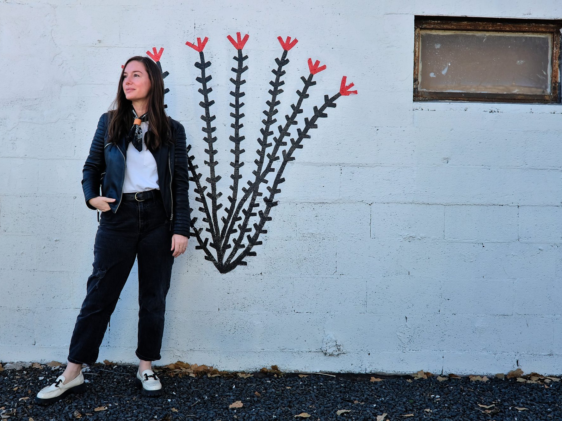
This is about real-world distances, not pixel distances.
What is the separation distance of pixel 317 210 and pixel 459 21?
157cm

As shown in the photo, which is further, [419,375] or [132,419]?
[419,375]

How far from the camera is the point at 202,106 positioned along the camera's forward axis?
10.4 feet

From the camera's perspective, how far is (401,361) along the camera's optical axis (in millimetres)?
3244

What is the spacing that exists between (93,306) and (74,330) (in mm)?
175

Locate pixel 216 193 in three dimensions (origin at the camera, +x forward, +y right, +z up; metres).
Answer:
(3.19, -0.42, 0.11)

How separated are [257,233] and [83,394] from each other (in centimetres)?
138

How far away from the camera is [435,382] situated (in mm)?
3115

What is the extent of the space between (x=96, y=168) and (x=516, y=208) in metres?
2.61

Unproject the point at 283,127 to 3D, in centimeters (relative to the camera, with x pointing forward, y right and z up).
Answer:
(320, 1, 54)

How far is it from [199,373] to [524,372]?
2.13m

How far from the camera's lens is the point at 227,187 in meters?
3.20

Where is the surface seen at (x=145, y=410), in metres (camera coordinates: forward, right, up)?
(2.67, -0.74, -1.08)

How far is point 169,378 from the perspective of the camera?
120 inches

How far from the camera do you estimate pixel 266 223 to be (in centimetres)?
321

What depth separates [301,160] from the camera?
3.20 meters

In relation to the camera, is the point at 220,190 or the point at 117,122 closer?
the point at 117,122

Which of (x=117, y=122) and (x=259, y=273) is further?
(x=259, y=273)

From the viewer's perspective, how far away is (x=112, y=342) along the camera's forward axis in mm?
3226

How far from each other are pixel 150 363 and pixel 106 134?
1340 mm

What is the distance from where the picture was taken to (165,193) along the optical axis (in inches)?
106
